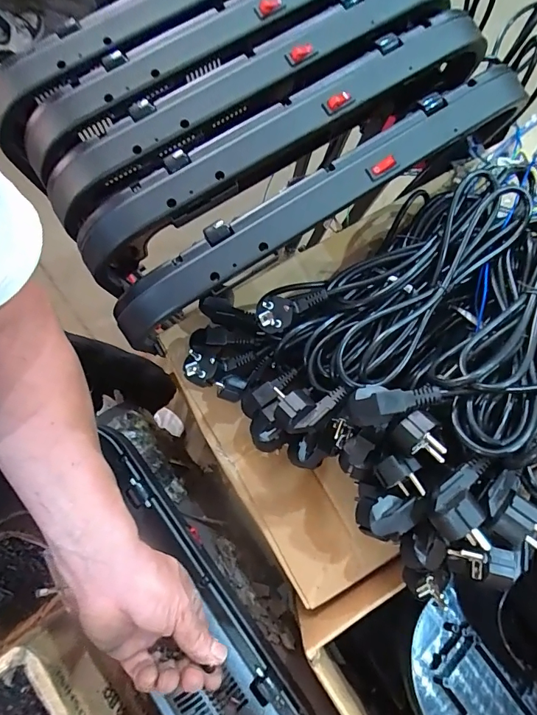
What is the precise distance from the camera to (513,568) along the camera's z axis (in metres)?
0.302

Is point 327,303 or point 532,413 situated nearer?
point 532,413

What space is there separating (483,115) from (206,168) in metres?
0.256

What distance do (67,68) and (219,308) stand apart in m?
0.276

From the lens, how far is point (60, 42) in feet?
1.369

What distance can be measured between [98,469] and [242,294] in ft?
0.812

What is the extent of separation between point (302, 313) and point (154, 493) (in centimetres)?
26.3

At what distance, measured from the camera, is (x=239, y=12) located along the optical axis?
426 mm

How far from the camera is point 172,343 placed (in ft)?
1.586

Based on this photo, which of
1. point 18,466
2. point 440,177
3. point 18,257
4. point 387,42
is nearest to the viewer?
point 18,257

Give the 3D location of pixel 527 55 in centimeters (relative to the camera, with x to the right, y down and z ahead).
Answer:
(30.0, -34.9, 48.4)

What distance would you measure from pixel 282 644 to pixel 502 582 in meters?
0.285

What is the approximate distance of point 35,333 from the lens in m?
0.377

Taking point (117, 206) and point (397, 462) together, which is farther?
point (117, 206)

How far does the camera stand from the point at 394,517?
323 millimetres

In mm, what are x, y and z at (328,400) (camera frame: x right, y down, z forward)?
(54, 39, 377)

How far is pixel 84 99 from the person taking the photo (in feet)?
1.357

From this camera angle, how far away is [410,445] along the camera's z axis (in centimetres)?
33.0

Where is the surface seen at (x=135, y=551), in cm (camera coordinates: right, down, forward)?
(-11.6, 17.1, 37.1)

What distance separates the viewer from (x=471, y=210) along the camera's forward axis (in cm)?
40.8

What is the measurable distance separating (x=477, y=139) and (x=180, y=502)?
22.14 inches

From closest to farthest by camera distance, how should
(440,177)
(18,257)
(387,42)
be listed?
1. (18,257)
2. (387,42)
3. (440,177)

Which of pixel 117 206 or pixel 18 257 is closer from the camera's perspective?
pixel 18 257
